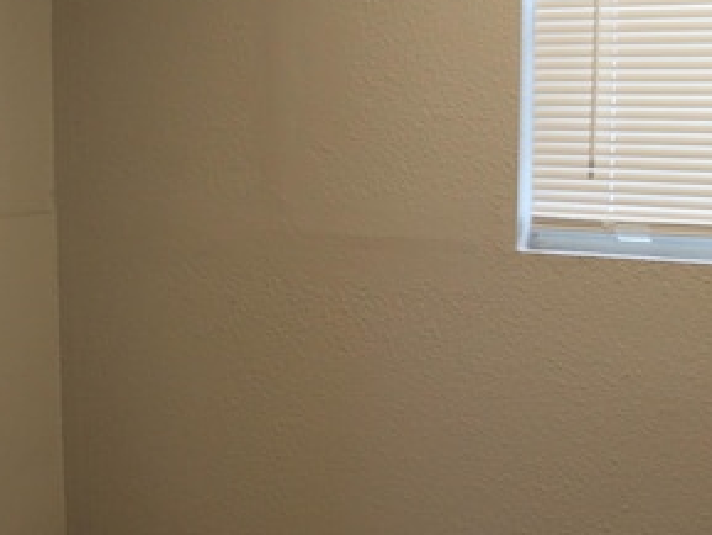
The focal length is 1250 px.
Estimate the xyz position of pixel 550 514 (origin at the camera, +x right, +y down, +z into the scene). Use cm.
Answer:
(37, 47, 242)

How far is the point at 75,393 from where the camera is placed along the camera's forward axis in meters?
2.95

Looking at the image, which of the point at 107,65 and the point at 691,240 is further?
the point at 107,65

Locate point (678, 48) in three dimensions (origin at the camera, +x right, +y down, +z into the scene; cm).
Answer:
(56, -38, 228)

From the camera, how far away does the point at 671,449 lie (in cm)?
231

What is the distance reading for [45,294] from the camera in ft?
9.55

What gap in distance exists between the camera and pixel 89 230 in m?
2.89

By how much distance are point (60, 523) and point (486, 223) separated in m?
1.32

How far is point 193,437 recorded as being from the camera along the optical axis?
280cm

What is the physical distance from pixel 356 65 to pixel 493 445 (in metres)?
0.80

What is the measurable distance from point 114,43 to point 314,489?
1096 mm

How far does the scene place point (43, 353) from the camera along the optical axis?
115 inches

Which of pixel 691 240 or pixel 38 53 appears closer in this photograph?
pixel 691 240

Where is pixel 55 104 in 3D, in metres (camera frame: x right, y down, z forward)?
(-0.71, -0.38, 2.92)

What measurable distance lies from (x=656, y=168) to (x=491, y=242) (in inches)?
12.9

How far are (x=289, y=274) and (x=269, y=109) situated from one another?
1.15ft

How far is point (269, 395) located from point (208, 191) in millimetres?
469

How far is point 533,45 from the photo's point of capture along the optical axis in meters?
2.40

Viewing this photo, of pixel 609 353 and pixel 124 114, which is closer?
pixel 609 353

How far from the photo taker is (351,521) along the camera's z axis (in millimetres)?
2624

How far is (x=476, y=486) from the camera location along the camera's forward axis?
8.14 feet
